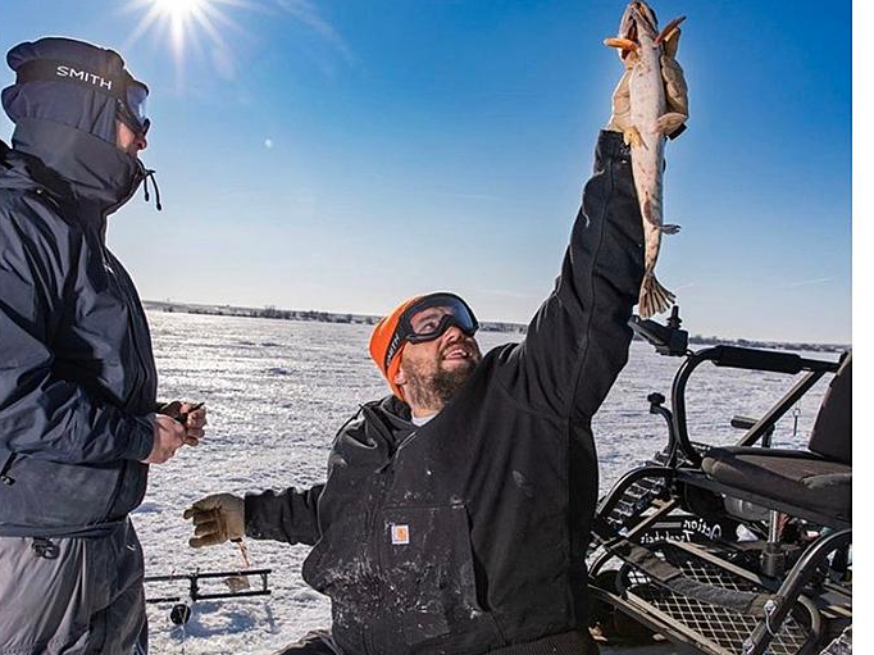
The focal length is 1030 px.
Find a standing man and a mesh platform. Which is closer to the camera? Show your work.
Standing man: pixel (71, 397), depth: about 185.2 cm
Mesh platform: pixel (711, 613), depth: about 252.9 cm
Comparison: 185.2 < 252.9
Answer: standing man
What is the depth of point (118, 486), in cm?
201.4
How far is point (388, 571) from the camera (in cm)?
204.2
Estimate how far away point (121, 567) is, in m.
2.14
